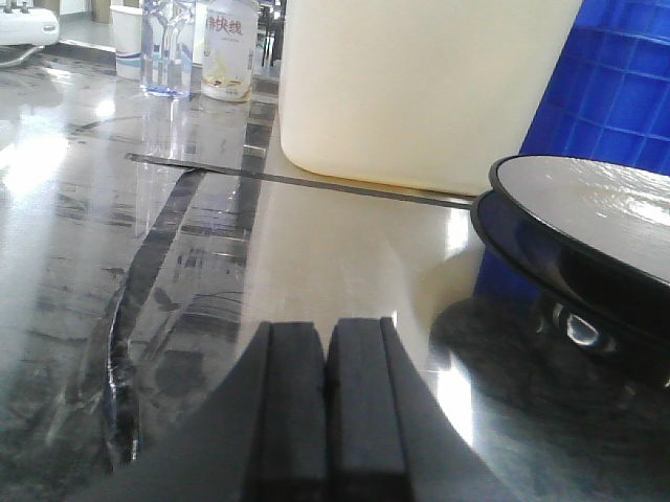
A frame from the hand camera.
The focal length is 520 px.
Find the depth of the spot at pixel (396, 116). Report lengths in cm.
42.0 centimetres, roughly.

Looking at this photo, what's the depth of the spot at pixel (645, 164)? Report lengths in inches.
17.9 inches.

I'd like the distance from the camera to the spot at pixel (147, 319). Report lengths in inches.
9.1 inches from the camera.

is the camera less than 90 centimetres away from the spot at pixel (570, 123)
Yes.

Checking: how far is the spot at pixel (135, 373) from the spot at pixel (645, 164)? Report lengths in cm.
About 44.9 centimetres apart.

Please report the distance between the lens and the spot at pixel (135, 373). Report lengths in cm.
Close to 20.1 centimetres.

